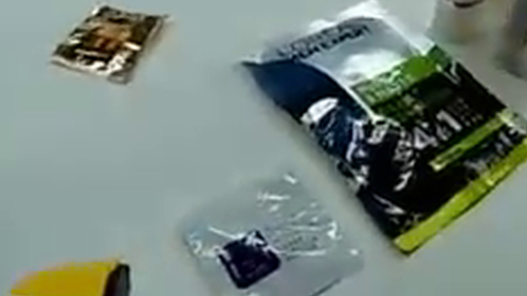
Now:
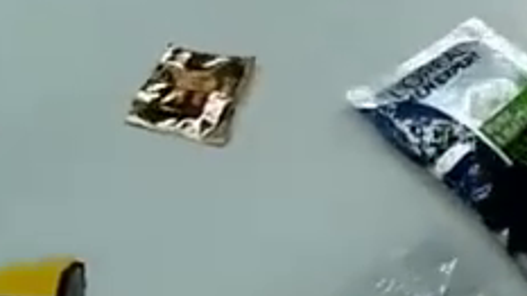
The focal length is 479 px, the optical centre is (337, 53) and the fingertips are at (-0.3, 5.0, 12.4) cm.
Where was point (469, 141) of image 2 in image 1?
[338, 96]
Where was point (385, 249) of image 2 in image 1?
[240, 181]
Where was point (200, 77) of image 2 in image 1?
[119, 28]
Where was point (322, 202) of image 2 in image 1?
[195, 136]
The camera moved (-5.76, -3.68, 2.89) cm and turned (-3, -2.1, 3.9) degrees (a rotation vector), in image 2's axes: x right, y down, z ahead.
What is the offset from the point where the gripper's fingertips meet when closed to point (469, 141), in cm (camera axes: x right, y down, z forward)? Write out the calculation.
In image 1: (338, 96)
Lens distortion: small
Corrected for the turn = (338, 96) rotated by (3, 2.1, -3.9) degrees = (358, 70)
Parallax in x = 358 - 469 = -111 px
Pixels from centre = 358 - 337 = 21 px
Depth = (focal length * move right - pixels from centre * move ahead) / parallax = (479 * (-5.76) - 21 * 2.89) / (-111) = (-2759.04 - 60.69) / (-111) = -2819.73 / (-111) = 25.4 cm
Right of the camera: about 7.3 cm
Down from the camera: about 4.9 cm
From the fingertips = (right, down, depth) - fingertips = (7.3, 4.9, 25.4) - (-0.3, 5.0, 12.4) = (7.6, -0.1, 13.0) cm
Is that point where the fingertips would close? no
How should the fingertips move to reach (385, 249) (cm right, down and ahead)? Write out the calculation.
In image 1: (240, 181)
Lens distortion: significant, but it mostly cancels in the depth
Corrected for the turn = (240, 181) rotated by (3, 2.1, -3.9) degrees = (267, 159)
Parallax in x = 267 - 385 = -118 px
Pixels from centre = 267 - 337 = -70 px
Depth = (focal length * move right - pixels from centre * move ahead) / parallax = (479 * (-5.76) - (-70) * 2.89) / (-118) = (-2759.04 - (-202.3)) / (-118) = -2556.74 / (-118) = 21.7 cm
Right of the camera: about 2.3 cm
Down from the camera: about 9.5 cm
From the fingertips = (right, down, depth) - fingertips = (2.3, 9.5, 21.7) - (-0.3, 5.0, 12.4) = (2.6, 4.5, 9.3) cm
Is that point where the fingertips would close? no
